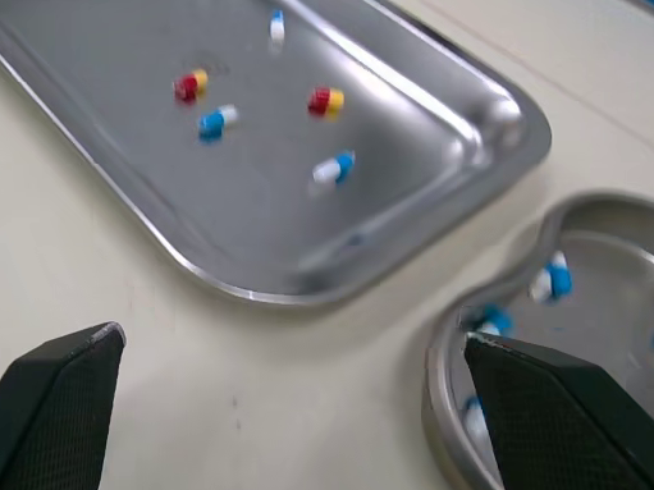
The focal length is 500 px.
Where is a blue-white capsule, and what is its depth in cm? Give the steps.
Pixel: (332, 172)
Edge pixels: (314, 181), (354, 161)
Span in pixels = sqrt((354 - 314)^2 + (181 - 161)^2) = 45 px
Real span: about 2.2 cm
Distance from the camera = focal length * real span / span in pixels = 500 * 2.2 / 45 = 24.4 cm
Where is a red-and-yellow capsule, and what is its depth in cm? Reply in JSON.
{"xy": [190, 83], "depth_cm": 24.5}
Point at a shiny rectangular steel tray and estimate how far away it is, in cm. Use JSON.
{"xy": [443, 133], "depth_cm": 26.4}
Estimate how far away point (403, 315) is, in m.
0.188
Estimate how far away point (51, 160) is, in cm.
21.0
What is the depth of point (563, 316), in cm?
20.0
